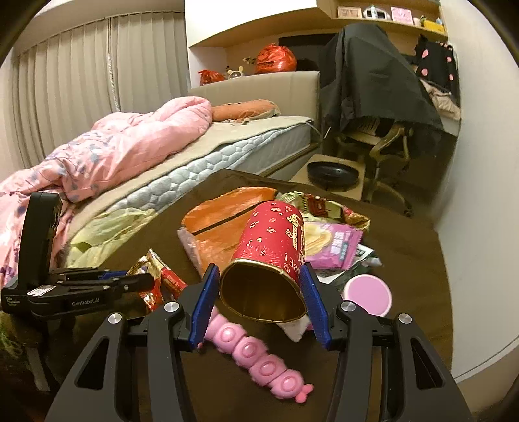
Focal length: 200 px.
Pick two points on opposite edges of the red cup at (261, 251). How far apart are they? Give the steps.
True size ≈ 9.3 cm
Endpoints: (261, 203), (263, 321)
Size in pixels = √((263 − 261)² + (321 − 203)²) = 118 px
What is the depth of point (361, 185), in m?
0.797
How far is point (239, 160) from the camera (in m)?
0.723
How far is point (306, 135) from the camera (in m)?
1.131
